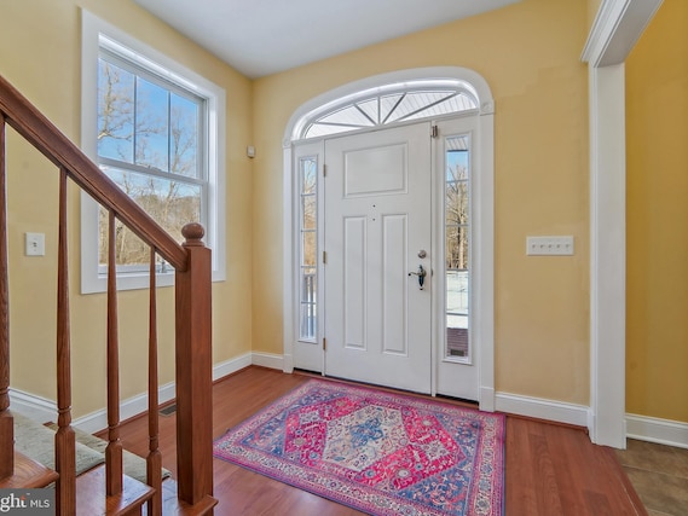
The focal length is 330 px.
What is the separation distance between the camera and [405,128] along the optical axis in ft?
8.28

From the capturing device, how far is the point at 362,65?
268 cm

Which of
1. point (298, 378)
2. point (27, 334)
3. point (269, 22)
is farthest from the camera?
point (298, 378)

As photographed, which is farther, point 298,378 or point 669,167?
point 298,378

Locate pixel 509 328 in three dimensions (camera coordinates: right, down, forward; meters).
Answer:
(1.11, 0.47, 2.18)

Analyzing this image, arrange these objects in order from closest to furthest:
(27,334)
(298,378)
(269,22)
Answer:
1. (27,334)
2. (269,22)
3. (298,378)

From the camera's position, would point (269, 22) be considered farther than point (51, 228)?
Yes

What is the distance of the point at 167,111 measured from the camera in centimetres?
259

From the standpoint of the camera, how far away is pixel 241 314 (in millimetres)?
3117

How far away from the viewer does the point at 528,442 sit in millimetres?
1851

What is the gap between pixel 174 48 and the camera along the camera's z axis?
8.27ft

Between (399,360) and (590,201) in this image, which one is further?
(399,360)

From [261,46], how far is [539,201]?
7.92ft

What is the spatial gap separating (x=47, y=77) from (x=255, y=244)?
176cm

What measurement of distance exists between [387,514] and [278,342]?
190 cm

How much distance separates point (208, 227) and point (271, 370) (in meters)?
1.39

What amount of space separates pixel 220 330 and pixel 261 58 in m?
2.35

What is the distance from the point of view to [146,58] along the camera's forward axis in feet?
7.66

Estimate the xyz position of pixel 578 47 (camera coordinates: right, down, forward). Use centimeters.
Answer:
(145, -130, 199)

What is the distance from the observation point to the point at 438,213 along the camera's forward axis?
242cm

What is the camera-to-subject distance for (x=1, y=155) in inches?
30.9

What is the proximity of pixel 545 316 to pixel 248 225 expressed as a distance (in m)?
2.55

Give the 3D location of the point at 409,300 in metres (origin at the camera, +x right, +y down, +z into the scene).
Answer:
(0.51, 0.33, 2.54)
